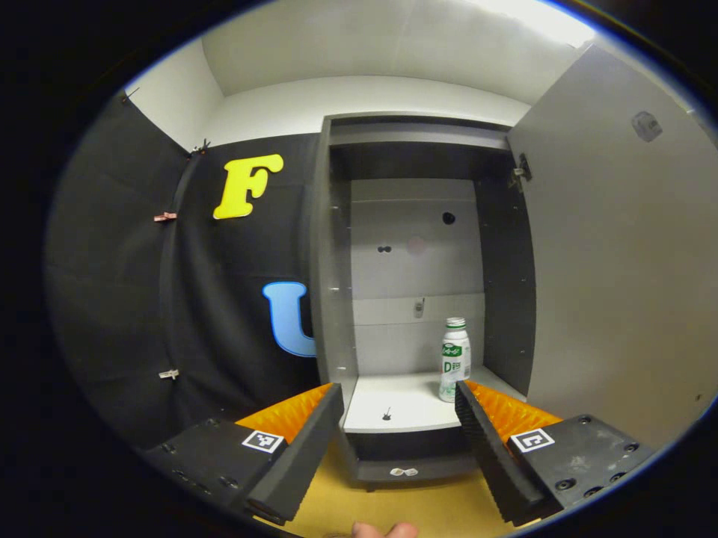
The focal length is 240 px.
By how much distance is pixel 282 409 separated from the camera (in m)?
0.105

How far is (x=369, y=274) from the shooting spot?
0.644 m

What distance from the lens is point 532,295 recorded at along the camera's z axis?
348 mm

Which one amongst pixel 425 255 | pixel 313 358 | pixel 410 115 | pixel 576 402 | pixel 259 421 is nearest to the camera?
pixel 259 421

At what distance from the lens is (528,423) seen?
0.066 m

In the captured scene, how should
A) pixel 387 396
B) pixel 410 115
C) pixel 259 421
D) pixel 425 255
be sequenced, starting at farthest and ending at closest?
pixel 425 255 > pixel 387 396 > pixel 410 115 > pixel 259 421

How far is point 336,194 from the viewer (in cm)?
47.3

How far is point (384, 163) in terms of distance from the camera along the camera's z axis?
1.703 feet

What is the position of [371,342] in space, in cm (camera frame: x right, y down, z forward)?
(2.9, 22.8, 62.5)

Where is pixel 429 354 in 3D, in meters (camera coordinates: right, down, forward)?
(0.190, 0.273, 0.607)

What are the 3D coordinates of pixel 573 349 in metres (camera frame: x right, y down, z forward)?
(0.284, 0.126, 0.209)

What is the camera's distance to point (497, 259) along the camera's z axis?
0.508m

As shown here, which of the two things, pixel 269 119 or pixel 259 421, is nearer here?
pixel 259 421

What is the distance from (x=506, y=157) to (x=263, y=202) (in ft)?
2.791

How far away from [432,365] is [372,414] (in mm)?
281

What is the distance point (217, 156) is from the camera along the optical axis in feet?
3.006

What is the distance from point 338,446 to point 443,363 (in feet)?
0.910

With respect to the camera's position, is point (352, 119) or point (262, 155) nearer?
point (352, 119)

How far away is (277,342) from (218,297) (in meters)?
0.312

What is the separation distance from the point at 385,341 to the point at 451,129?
605 mm

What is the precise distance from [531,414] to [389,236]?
60.6 centimetres

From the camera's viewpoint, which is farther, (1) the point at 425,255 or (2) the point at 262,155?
(2) the point at 262,155

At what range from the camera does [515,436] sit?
0.057m
